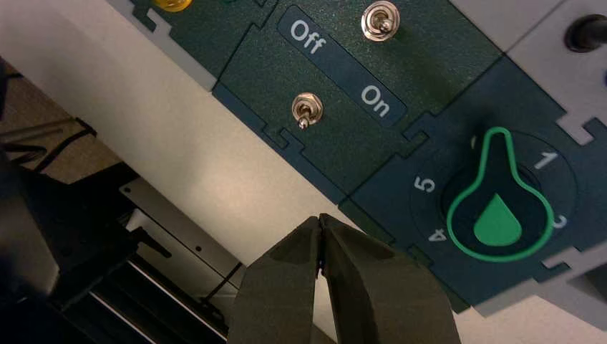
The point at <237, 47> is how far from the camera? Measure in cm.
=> 16.0 cm
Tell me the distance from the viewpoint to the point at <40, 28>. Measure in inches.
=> 11.6 in
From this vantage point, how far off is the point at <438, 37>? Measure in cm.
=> 13.3 cm
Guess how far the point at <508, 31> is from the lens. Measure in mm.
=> 125 mm
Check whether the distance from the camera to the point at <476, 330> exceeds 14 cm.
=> yep
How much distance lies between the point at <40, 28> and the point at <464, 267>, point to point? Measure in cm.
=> 41.4 cm
